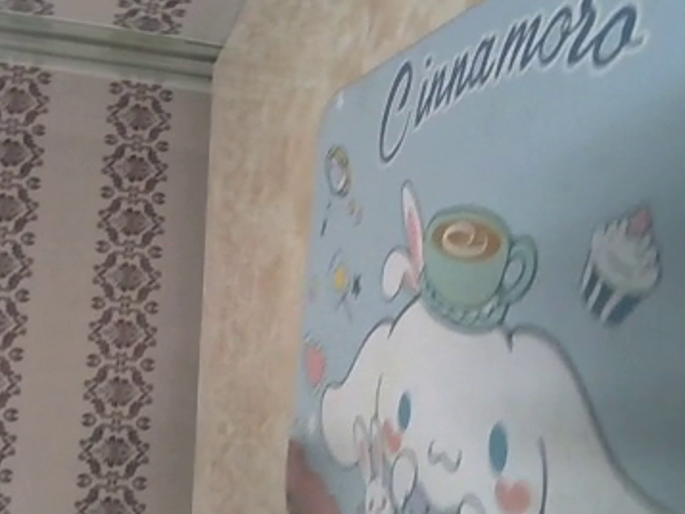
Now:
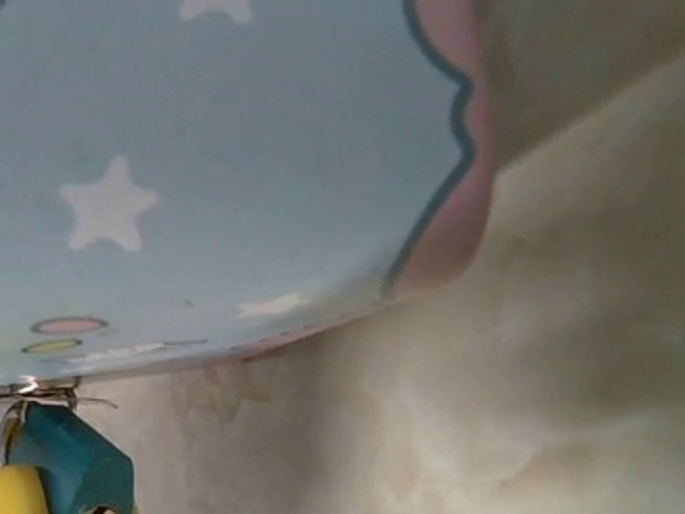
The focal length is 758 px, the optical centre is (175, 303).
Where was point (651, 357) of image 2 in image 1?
out of view
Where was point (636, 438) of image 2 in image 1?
out of view
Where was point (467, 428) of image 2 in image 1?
out of view
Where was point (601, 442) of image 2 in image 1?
out of view
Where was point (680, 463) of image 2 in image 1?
out of view
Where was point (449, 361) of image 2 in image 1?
out of view
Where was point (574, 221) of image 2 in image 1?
out of view
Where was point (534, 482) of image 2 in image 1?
out of view
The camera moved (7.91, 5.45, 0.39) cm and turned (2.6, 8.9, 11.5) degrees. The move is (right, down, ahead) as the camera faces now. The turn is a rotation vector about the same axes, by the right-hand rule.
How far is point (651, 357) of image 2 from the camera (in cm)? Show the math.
In image 1: out of view, so can't triangulate
Depth ≈ 9.1 cm
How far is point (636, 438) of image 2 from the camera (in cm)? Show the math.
In image 1: out of view, so can't triangulate
Depth ≈ 9.4 cm
